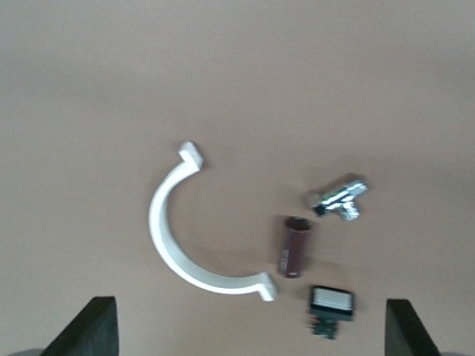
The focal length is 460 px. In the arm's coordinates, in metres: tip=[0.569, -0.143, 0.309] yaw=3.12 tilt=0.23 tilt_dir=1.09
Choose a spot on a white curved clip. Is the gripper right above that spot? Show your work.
White curved clip: pixel (199, 276)
Where the gripper would land: (301, 121)
Gap right in the image ≈ -0.119 m
Gap up in the image ≈ -0.181 m
Image right, in the arm's axes = (cos(yaw), sin(yaw)) = (cos(3.12), sin(3.12)) = (-1.000, 0.022)
Image up, in the arm's axes = (-sin(yaw), cos(yaw)) = (-0.022, -1.000)
Move = gap right × image right + gap up × image up = -0.119 × (-1.000, 0.022) + (-0.181) × (-0.022, -1.000) = (0.123, 0.178) m
New position = tip + move = (0.569, -0.143) + (0.123, 0.178) = (0.692, 0.035) m
Length of the move = √(0.123² + 0.178²) = 0.216 m
Lined up (within 0.02 m)? 0.216 ≥ 0.02, so no
